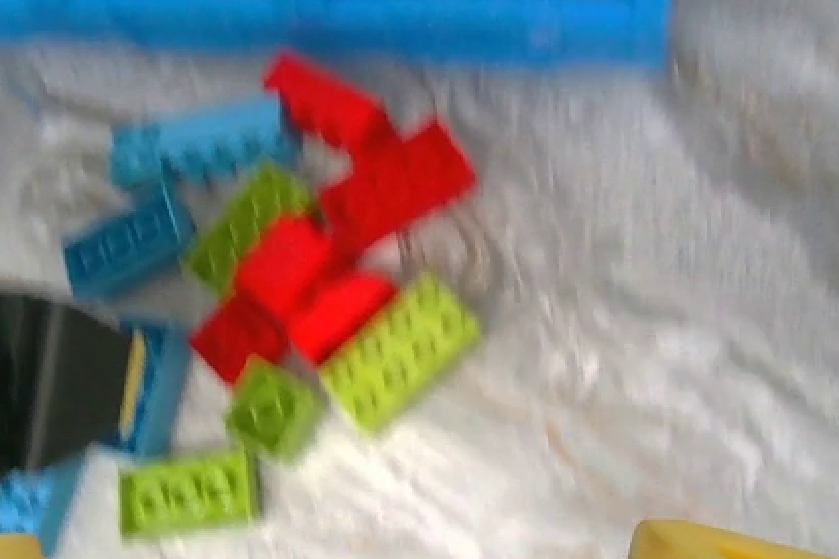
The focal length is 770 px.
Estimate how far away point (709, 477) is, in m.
0.275
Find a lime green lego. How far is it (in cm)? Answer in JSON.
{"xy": [379, 371], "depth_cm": 31.2}
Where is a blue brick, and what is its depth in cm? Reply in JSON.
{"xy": [113, 256], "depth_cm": 38.0}
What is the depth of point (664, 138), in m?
0.322
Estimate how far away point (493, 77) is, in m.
0.360
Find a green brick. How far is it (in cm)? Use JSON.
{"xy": [274, 193], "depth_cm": 35.5}
